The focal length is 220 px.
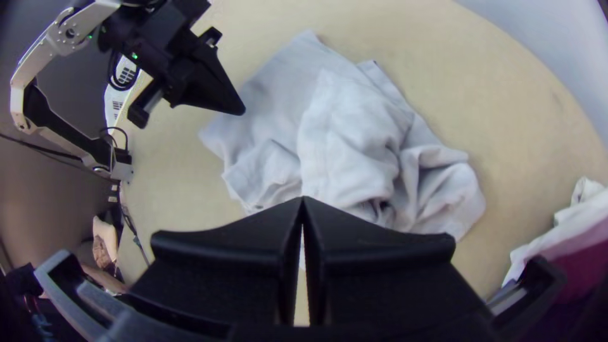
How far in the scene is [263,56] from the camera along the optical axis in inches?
12.64

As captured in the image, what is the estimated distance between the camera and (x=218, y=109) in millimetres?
222

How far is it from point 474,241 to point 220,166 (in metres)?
0.348

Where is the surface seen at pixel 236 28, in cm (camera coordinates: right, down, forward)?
(-13.4, -23.0, 36.9)

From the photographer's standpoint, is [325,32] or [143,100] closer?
[143,100]

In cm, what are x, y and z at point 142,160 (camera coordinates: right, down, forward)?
(-39.2, 3.7, 41.8)

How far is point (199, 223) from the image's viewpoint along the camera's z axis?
30.4 cm

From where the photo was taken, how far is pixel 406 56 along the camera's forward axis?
23.3 cm

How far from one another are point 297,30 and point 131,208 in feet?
1.848

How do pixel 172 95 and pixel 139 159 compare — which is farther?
pixel 139 159

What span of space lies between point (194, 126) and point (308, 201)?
329mm

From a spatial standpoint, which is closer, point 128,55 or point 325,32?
point 128,55

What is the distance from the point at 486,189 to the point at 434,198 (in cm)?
8.1

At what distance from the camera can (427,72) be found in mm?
220

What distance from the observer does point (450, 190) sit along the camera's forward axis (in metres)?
0.159

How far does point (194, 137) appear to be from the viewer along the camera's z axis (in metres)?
0.345

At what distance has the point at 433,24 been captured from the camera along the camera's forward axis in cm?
22.5
